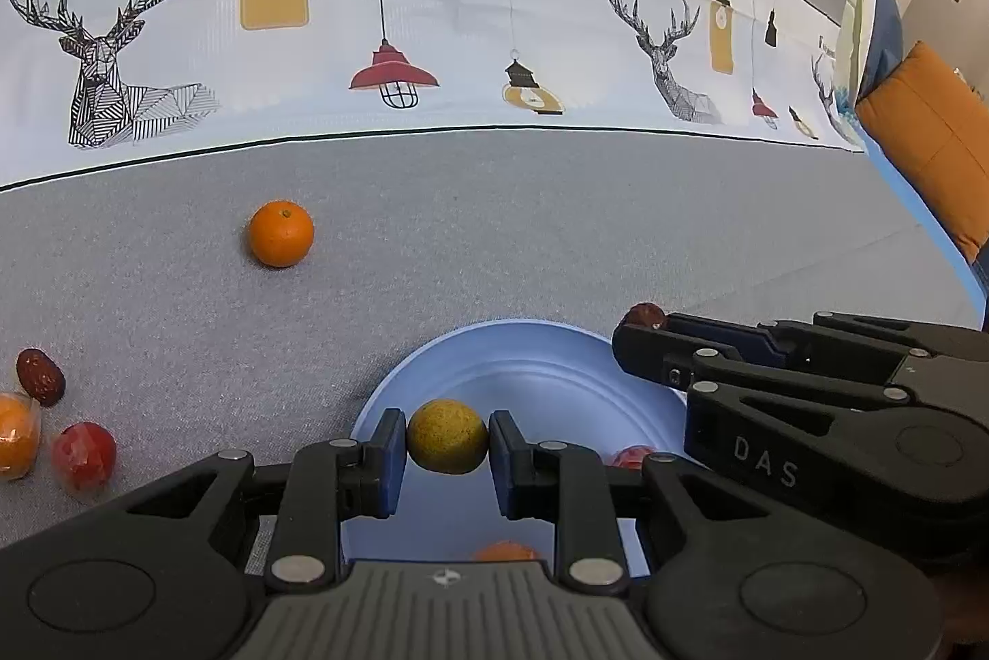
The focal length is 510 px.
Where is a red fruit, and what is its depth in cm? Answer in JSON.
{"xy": [84, 454], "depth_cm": 16.7}
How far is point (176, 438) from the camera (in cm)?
20.7
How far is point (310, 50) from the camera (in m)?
0.384
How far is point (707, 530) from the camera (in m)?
0.064
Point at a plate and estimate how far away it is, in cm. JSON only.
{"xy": [558, 377], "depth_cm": 27.2}
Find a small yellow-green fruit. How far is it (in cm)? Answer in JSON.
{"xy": [448, 435], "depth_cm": 14.1}
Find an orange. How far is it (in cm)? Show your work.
Pixel: (281, 229)
Endpoints: (281, 200), (281, 266)
Span in the image = 266 - 200 = 66 px
Actual span ≈ 3.8 cm
Depth = focal length · actual span / span in the image = 510 · 3.8 / 66 = 29.4 cm
